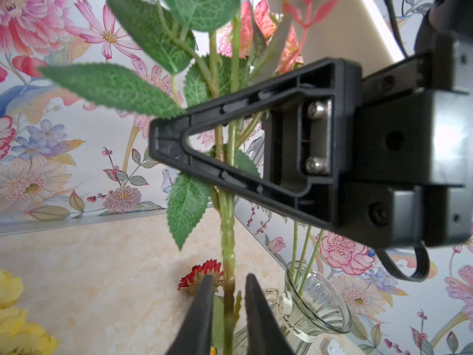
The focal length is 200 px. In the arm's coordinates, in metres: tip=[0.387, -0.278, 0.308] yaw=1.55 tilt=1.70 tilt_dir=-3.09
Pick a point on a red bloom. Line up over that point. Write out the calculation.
Red bloom: at (192, 280)
Where the gripper would land: (230, 285)
Offset right in the image: about 0.040 m (measured in the arm's xy plane; from this camera angle, the point appears left of the landing spot)
Offset up in the image: about 0.234 m
Image right, in the arm's axes = (cos(yaw), sin(yaw)) = (cos(1.55), sin(1.55)) = (0.021, 1.000)
Image up, in the arm's axes = (-sin(yaw), cos(yaw)) = (-1.000, 0.021)
Move = offset right * image right + offset up * image up = 0.040 * (0.021, 1.000) + 0.234 * (-1.000, 0.021) = (-0.233, 0.045) m
New position = tip + move = (0.387, -0.278) + (-0.233, 0.045) = (0.154, -0.233) m
Length of the move = sqrt((-0.233)^2 + 0.045^2) = 0.237 m
Lined up to begin with (within 0.02 m)? 0.237 >= 0.02, so no
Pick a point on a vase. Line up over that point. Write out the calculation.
Vase: at (312, 314)
Where the gripper would land: (230, 285)
Offset right in the image: about 0.151 m
Offset up in the image: about 0.097 m (measured in the arm's xy plane; from this camera angle, the point appears below the landing spot)
Image right, in the arm's axes = (cos(yaw), sin(yaw)) = (cos(1.55), sin(1.55)) = (0.021, 1.000)
Image up, in the arm's axes = (-sin(yaw), cos(yaw)) = (-1.000, 0.021)
Move = offset right * image right + offset up * image up = 0.151 * (0.021, 1.000) + 0.097 * (-1.000, 0.021) = (-0.094, 0.153) m
New position = tip + move = (0.387, -0.278) + (-0.094, 0.153) = (0.293, -0.125) m
Length of the move = sqrt((-0.094)^2 + 0.153^2) = 0.180 m
Lined up to begin with (within 0.02 m)? 0.180 >= 0.02, so no
